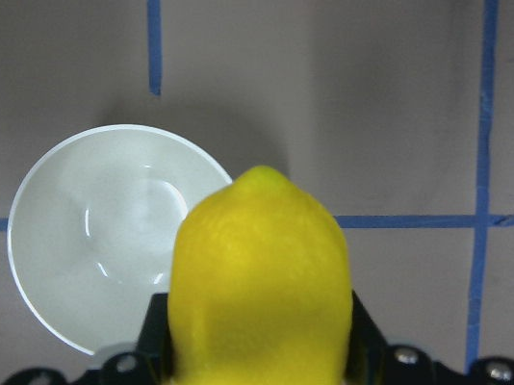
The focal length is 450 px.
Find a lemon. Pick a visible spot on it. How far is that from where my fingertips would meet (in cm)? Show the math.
Where the fingertips would meet: at (251, 316), depth: about 16.0 cm
Lemon: at (260, 302), depth: about 11.8 cm
Forward = object depth - fingertip depth = 11.8 - 16.0 = -4.2 cm
Right of the fingertips: about -0.1 cm
Down from the fingertips: about -1.9 cm
Distance = sqrt(forward^2 + right^2 + down^2) = sqrt((-4.2)^2 + (-0.1)^2 + (-1.9)^2) = 4.6 cm
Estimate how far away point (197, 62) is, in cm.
32.6
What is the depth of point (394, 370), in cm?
10.6
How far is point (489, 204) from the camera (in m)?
0.337
